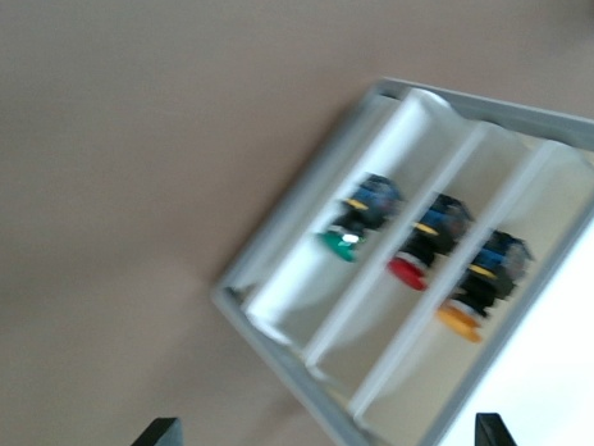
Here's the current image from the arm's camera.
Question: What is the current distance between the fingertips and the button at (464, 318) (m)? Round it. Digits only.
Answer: 0.21

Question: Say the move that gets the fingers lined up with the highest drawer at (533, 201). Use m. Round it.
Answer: 0.14 to the right / 0.07 up

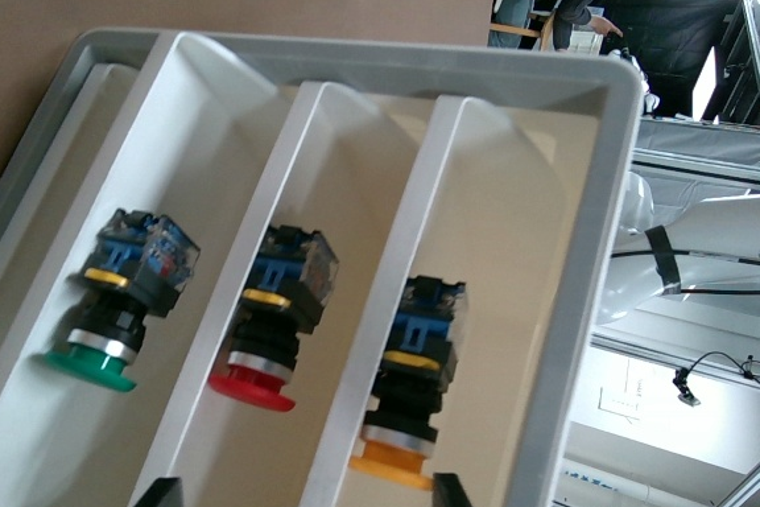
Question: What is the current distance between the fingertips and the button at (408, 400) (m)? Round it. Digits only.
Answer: 0.05

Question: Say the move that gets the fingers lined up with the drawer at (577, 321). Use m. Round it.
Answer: 0.09 to the right / 0.06 up

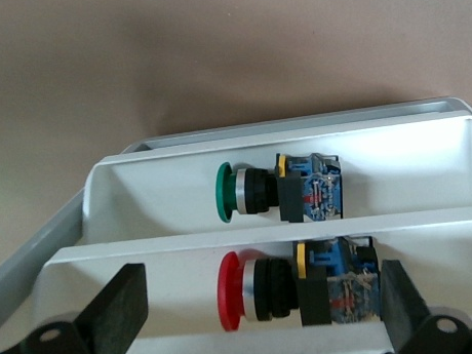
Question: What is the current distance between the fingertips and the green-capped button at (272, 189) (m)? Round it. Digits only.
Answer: 0.08

